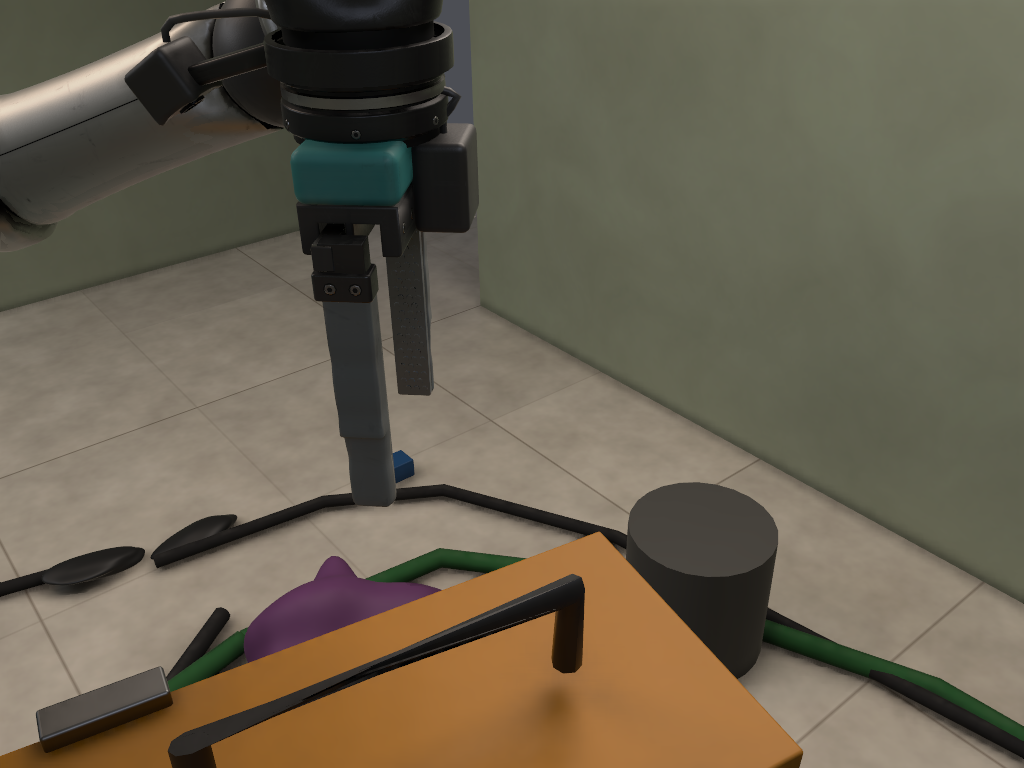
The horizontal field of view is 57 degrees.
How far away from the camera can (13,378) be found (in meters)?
2.88

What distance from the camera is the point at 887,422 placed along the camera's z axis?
210.8cm

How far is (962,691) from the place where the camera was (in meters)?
1.75

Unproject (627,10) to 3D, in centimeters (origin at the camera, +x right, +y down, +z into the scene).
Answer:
(28.1, -90.7, 230.2)

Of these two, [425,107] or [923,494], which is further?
[923,494]

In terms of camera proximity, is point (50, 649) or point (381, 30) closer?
point (381, 30)

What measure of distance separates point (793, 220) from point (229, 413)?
5.270 feet

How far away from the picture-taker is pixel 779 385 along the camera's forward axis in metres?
2.32

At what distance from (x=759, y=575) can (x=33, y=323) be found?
8.562 feet

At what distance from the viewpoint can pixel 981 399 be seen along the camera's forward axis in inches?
75.25

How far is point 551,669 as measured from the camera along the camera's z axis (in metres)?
0.49

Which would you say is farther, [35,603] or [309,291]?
[309,291]

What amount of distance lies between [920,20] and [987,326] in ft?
1.95

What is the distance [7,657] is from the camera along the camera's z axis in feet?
6.27

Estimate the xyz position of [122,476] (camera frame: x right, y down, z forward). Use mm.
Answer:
(-1002, 238, 2438)

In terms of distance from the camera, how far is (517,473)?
7.941 ft

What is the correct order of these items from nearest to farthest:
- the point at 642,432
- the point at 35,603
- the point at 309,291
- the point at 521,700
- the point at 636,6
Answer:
the point at 521,700
the point at 35,603
the point at 636,6
the point at 642,432
the point at 309,291

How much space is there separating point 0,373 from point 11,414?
27.8 cm

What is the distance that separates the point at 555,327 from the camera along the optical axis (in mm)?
2967

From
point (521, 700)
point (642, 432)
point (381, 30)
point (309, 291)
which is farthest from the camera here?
point (309, 291)

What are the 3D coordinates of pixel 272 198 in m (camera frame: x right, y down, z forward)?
(-0.953, -0.738, 3.769)

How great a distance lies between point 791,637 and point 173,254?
2712mm

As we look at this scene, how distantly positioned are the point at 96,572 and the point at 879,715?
1.63m
